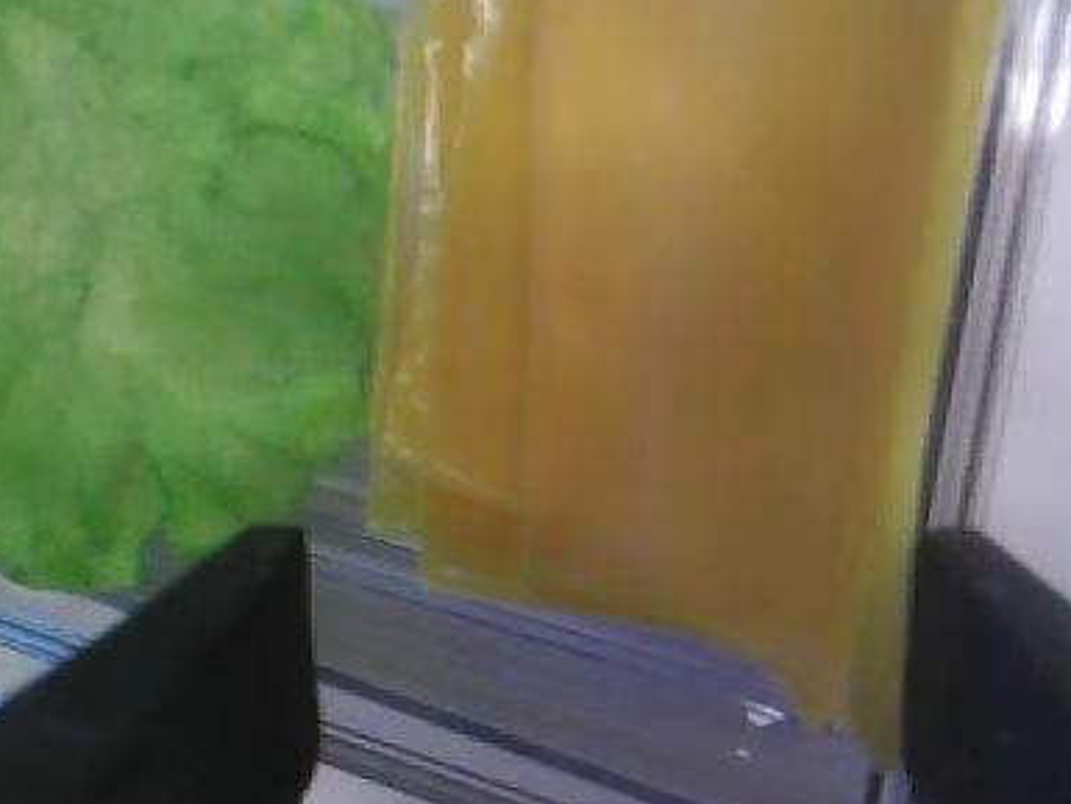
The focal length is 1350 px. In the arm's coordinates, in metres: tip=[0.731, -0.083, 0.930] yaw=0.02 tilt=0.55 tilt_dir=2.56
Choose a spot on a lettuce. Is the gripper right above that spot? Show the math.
Lettuce: at (54, 93)
Spot straight below the gripper: (747, 550)
Offset right in the image ≈ -0.120 m
Offset up in the image ≈ 0.056 m
Image right, in the arm's axes = (cos(yaw), sin(yaw)) = (cos(0.02), sin(0.02)) = (1.000, 0.020)
Image up, in the arm's axes = (-sin(yaw), cos(yaw)) = (-0.020, 1.000)
Move = offset right × image right + offset up × image up = -0.120 × (1.000, 0.020) + 0.056 × (-0.020, 1.000) = (-0.121, 0.054) m
New position = tip + move = (0.731, -0.083) + (-0.121, 0.054) = (0.610, -0.029) m
Length of the move = √((-0.121)² + 0.054²) = 0.133 m
Lined up (within 0.02 m)? 0.133 ≥ 0.02, so no
